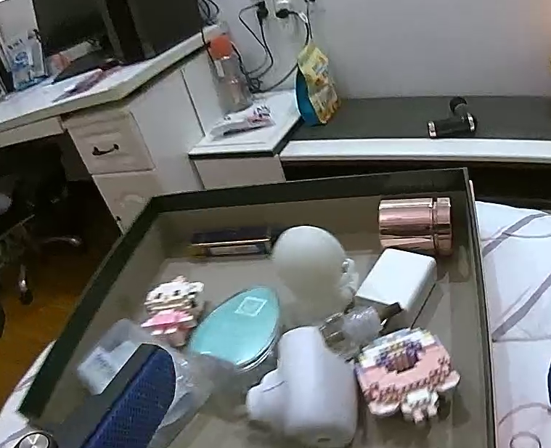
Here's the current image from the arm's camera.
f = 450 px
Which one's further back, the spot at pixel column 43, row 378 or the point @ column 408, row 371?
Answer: spot at pixel column 43, row 378
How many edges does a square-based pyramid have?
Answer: A square-based pyramid has eight edges.
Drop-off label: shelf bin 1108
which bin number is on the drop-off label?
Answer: Bin 1108
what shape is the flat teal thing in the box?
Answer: Round or oval
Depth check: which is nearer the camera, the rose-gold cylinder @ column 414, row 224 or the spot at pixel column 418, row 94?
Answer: rose-gold cylinder @ column 414, row 224
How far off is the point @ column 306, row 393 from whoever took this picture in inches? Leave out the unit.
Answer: 8.1
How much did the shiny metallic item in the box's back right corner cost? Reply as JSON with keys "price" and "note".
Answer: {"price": null, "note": "can't tell the price from a photo"}
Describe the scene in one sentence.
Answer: An open box with dark edges holds an assortment of small objects, including pink and white brick-built pieces, white plastic items and a shiny pinkish metal cylinder, with a white desk and drawers behind it.
